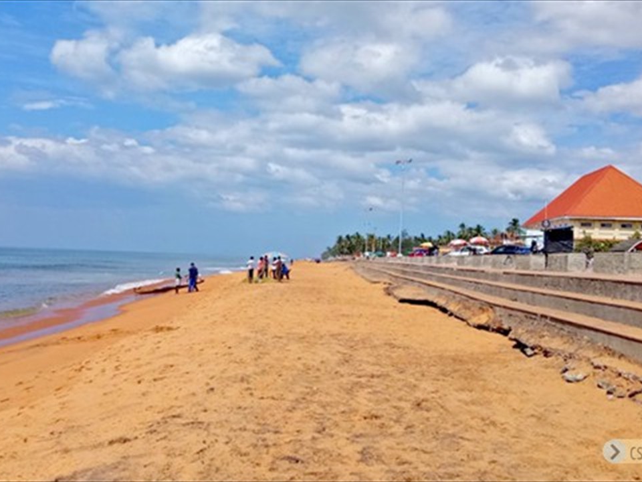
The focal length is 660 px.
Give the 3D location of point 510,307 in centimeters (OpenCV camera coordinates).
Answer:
(308, 108, 1067)

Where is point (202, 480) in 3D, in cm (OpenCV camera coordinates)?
(-77, 156, 430)

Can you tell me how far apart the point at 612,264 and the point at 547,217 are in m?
36.1

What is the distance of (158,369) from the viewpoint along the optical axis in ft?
27.6

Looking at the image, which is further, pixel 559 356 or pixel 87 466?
pixel 559 356

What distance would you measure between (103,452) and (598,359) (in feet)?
16.1

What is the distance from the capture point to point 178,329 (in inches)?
528

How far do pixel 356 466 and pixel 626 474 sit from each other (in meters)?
1.79

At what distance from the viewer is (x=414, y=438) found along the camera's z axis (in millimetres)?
5151

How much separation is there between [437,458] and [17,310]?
24882 millimetres

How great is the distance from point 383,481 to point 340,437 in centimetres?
94

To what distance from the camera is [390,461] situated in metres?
4.59

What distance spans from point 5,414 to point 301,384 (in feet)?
11.7

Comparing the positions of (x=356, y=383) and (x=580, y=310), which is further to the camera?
(x=580, y=310)

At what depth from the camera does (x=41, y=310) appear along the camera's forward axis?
85.1 ft

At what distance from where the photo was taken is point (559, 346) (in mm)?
7948

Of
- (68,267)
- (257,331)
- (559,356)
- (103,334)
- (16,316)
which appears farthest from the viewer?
(68,267)

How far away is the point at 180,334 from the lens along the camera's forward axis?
12003mm

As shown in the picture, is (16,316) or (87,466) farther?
(16,316)

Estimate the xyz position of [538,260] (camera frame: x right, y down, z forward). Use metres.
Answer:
(5.02, 0.46, 15.15)

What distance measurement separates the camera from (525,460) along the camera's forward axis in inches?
184

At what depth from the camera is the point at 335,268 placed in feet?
211

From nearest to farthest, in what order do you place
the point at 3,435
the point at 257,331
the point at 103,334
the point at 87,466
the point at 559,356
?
1. the point at 87,466
2. the point at 3,435
3. the point at 559,356
4. the point at 257,331
5. the point at 103,334
